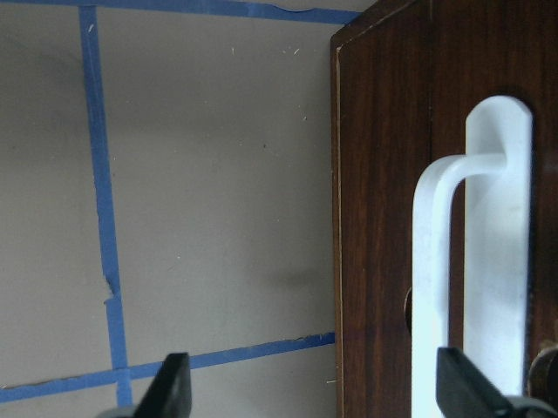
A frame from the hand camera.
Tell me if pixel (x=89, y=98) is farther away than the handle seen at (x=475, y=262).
Yes.
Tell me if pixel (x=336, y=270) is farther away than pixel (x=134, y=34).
Yes.
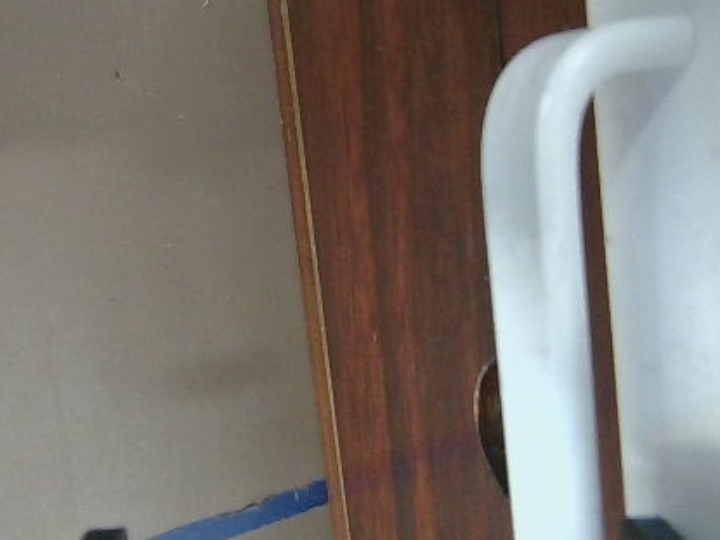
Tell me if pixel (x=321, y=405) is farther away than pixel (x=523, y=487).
Yes.
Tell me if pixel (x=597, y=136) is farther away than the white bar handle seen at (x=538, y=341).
Yes.
